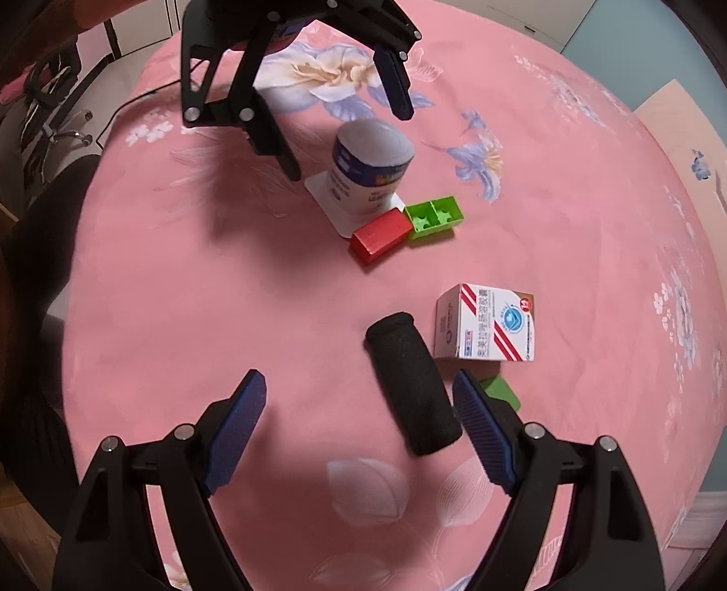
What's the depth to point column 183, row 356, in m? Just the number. 0.147
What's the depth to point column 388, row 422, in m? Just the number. 0.160
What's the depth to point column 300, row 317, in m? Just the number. 0.172
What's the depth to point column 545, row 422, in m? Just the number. 0.176
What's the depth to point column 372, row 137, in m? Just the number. 0.155
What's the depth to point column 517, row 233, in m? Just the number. 0.223
